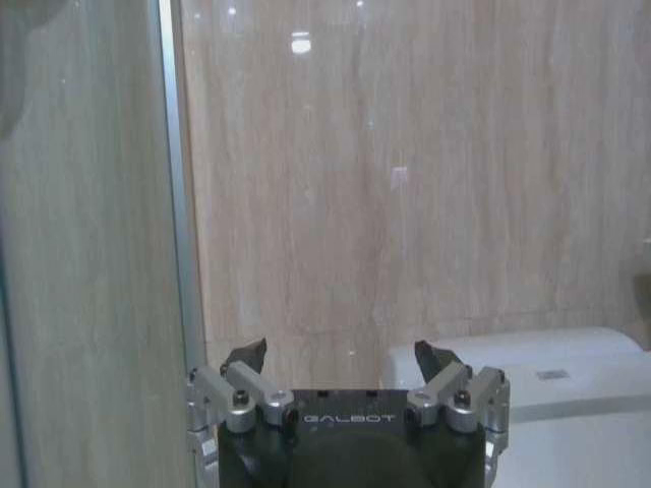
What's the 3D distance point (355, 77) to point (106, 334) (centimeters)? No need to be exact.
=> roughly 62 centimeters
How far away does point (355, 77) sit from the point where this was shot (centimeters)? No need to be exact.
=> roughly 65 centimeters
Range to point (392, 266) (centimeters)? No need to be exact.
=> roughly 67 centimeters
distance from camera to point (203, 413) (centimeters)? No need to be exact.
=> roughly 16 centimeters
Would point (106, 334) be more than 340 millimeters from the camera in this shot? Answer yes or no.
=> yes
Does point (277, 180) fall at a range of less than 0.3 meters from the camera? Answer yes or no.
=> no
